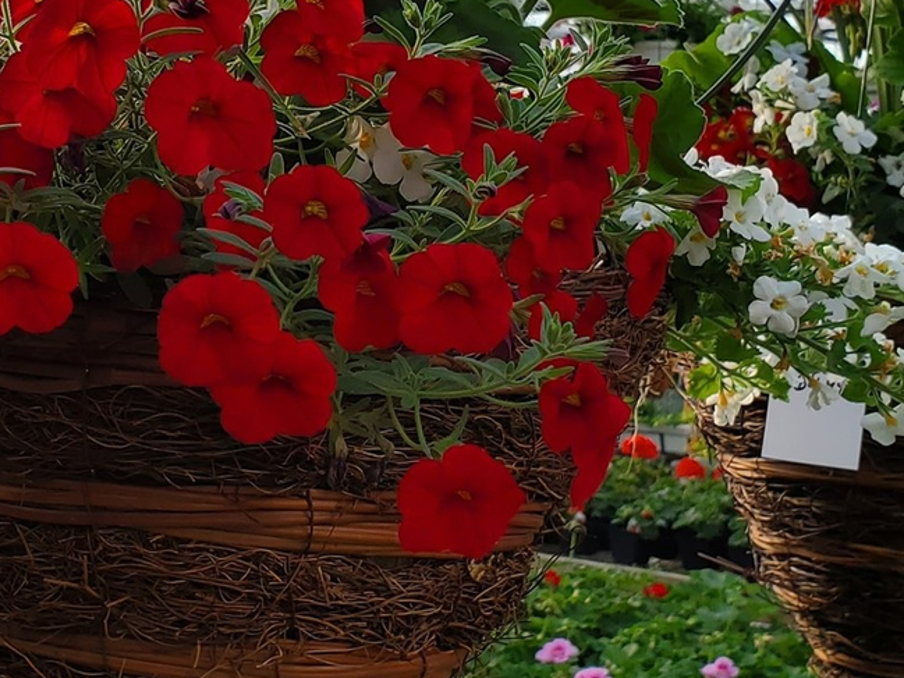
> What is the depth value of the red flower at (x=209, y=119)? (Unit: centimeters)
58.7
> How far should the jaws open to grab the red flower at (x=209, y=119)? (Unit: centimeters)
3.4
